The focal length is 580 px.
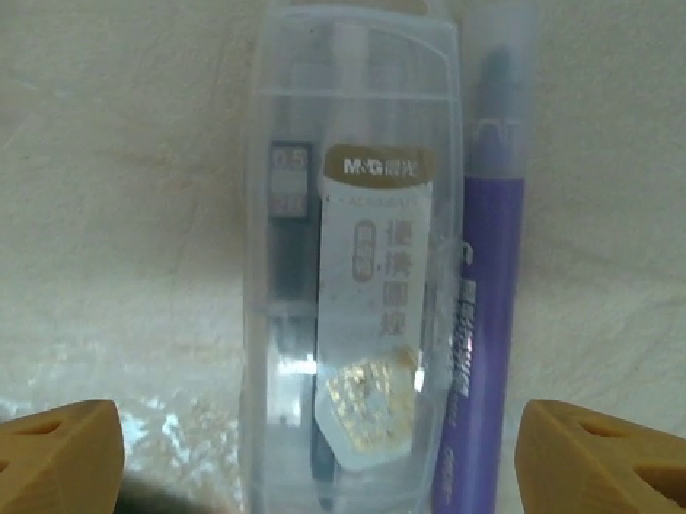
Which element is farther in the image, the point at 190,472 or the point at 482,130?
the point at 190,472

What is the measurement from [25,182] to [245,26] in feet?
0.209

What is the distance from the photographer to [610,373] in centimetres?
14.8

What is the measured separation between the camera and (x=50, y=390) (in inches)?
5.76

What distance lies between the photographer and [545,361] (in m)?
0.146

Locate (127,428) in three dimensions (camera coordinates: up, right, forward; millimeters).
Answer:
(-45, -56, 149)

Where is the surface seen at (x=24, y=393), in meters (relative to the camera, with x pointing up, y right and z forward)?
(-0.035, -0.083, 0.146)

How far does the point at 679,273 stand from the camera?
14.0 centimetres

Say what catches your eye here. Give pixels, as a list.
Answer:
- clear plastic case (348,270)

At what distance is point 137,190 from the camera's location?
132 millimetres

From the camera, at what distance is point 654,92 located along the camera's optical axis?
12.8 cm

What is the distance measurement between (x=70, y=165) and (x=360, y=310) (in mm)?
75

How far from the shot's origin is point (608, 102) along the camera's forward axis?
129 mm

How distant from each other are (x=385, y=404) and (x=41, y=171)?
9.5 cm

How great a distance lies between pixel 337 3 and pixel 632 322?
10.3 cm

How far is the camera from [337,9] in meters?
0.121
